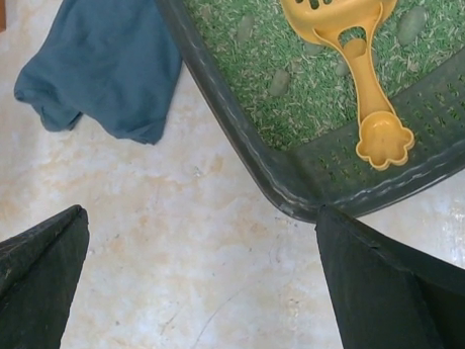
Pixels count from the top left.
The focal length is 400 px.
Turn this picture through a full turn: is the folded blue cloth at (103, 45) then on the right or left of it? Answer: left
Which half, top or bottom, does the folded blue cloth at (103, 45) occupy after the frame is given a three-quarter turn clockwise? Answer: bottom
